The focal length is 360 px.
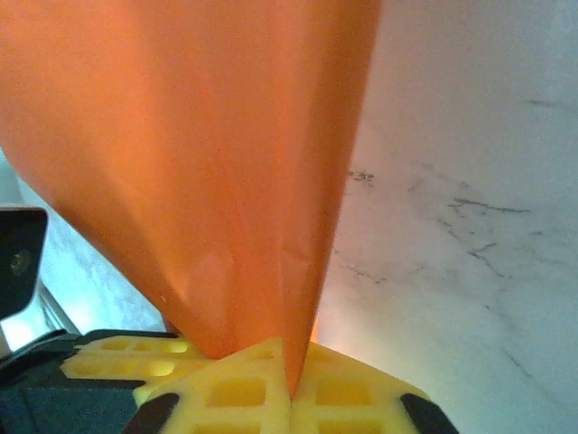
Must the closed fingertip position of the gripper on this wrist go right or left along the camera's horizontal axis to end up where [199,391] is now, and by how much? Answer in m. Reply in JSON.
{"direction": "left", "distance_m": 0.017}

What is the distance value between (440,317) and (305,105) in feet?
0.188

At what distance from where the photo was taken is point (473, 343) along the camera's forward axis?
2.91 inches

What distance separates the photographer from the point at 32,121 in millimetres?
159

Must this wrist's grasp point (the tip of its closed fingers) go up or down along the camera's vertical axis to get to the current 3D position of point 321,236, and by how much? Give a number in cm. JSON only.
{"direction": "up", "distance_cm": 3.2}

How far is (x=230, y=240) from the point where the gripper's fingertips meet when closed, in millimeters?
40

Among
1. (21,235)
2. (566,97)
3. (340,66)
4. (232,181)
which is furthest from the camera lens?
(21,235)

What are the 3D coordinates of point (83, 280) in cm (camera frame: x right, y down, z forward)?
(-20.3, 6.0, 34.8)

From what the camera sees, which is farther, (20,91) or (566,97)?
(20,91)

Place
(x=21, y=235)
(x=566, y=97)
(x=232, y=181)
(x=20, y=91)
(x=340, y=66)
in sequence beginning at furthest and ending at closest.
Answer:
(x=20, y=91), (x=21, y=235), (x=232, y=181), (x=340, y=66), (x=566, y=97)

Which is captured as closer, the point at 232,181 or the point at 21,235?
the point at 232,181

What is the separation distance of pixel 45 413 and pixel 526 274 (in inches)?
5.42

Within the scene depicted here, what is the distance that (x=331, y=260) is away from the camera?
98 mm

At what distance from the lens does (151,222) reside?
0.135 metres

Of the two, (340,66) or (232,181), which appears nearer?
(340,66)

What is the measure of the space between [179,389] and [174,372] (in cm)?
6.7

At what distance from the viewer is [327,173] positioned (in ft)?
0.290

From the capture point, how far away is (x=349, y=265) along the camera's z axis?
94 millimetres

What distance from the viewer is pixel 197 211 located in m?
0.119

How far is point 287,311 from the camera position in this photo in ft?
0.301

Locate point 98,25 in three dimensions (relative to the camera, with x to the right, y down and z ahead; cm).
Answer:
(-6.8, -6.9, 12.5)

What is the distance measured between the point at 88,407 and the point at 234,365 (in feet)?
0.224

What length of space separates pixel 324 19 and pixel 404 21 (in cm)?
1.6

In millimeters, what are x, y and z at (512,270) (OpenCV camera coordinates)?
(42, 9, 65)

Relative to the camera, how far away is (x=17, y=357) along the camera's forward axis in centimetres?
13.6

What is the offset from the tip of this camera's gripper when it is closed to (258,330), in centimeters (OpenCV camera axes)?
(-1.0, 0.0, 2.2)
